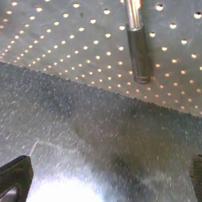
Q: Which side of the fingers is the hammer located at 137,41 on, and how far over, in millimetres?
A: 20 right
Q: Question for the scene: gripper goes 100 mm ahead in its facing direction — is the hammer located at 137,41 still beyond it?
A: No.
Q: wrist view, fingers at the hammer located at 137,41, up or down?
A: up
